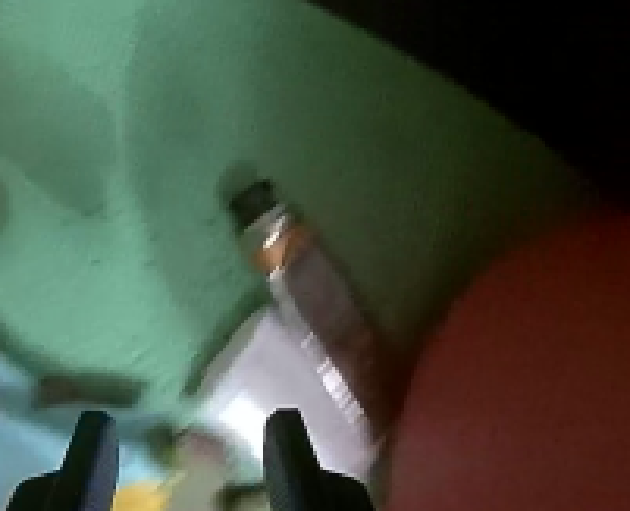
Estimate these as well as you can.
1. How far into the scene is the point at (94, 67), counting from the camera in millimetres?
~210 millimeters.
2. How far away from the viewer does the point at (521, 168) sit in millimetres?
~280 millimeters.
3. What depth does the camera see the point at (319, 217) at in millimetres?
~243 millimeters.
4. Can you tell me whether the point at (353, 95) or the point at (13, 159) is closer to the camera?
The point at (13, 159).
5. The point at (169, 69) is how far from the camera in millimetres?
~222 millimeters.
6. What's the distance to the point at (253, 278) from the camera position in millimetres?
~231 millimeters.
